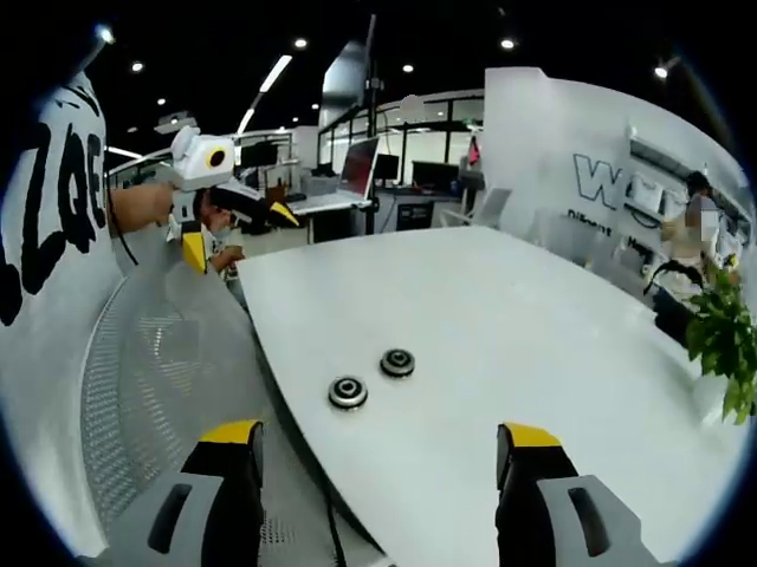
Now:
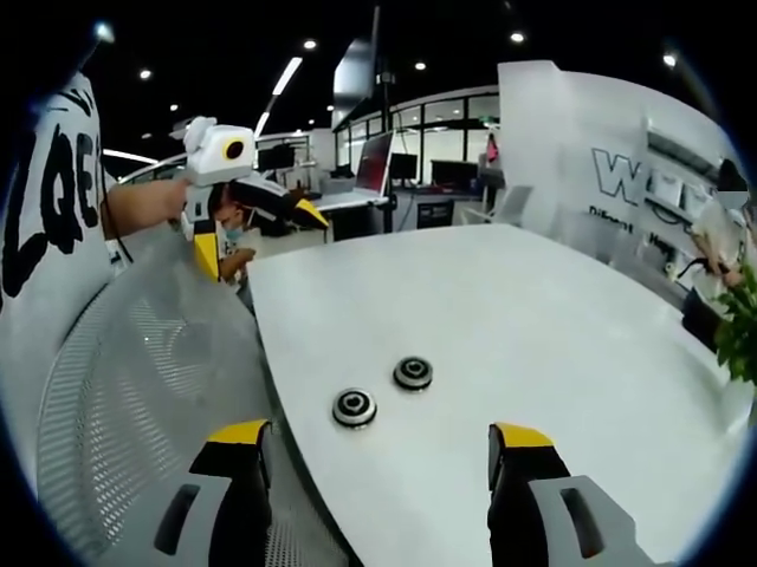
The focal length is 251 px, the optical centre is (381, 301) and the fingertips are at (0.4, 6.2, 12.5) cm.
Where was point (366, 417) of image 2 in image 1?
[358, 400]
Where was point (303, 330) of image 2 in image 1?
[296, 324]
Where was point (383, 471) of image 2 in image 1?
[376, 446]
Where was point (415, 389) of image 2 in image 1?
[400, 376]
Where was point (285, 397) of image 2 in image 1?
[284, 383]
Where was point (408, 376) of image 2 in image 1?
[394, 365]
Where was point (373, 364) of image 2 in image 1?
[361, 355]
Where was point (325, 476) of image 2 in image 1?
[324, 451]
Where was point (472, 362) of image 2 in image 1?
[450, 354]
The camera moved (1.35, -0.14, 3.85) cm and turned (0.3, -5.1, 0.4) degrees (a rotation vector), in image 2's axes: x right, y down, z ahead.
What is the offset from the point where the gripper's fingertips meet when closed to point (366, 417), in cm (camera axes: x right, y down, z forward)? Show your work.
Match in image 1: (358, 400)
Lens distortion: too large to triangulate
Depth by eye ≈ 21.4 cm
Right of the camera ≈ -1.4 cm
Down from the camera ≈ 10.7 cm
From the fingertips = (right, down, depth) - fingertips = (-1.4, 10.7, 21.4) - (0.4, 6.2, 12.5) = (-1.8, 4.5, 8.9) cm
Between the fingers? no
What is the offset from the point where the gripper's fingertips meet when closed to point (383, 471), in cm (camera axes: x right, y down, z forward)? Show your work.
Match in image 1: (376, 446)
Lens distortion: too large to triangulate
Depth by eye ≈ 18.2 cm
Right of the camera ≈ 0.2 cm
Down from the camera ≈ 14.8 cm
From the fingertips = (right, down, depth) - fingertips = (0.2, 14.8, 18.2) - (0.4, 6.2, 12.5) = (-0.2, 8.6, 5.7) cm
Between the fingers? no
